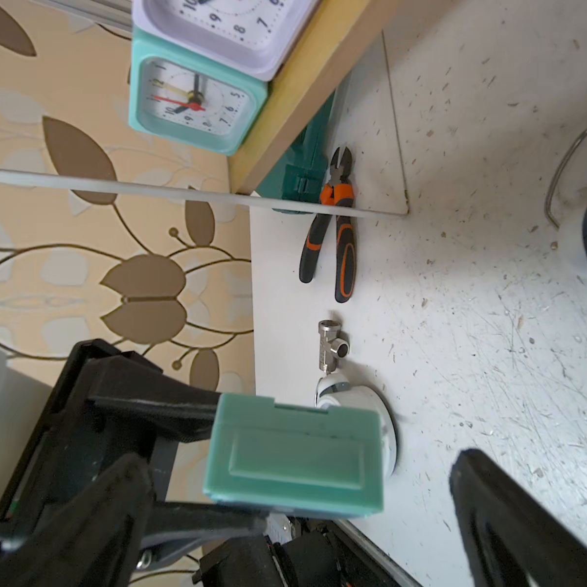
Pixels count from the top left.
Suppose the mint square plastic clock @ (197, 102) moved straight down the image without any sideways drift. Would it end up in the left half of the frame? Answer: Yes.
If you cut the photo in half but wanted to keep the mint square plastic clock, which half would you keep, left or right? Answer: Left.
